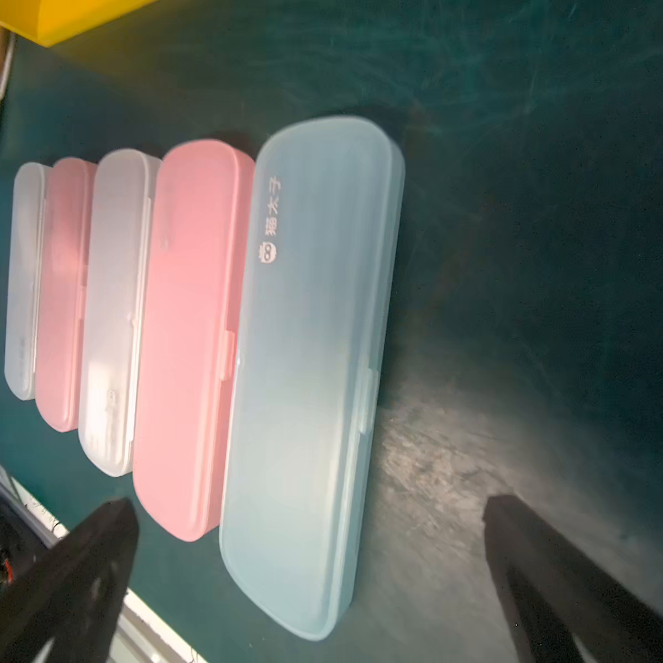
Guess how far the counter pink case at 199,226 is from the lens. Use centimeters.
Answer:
About 20.6cm
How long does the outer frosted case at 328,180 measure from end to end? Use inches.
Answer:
About 8.4in
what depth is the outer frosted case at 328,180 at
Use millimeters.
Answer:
About 159mm
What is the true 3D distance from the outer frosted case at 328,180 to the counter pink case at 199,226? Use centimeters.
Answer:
About 8.3cm
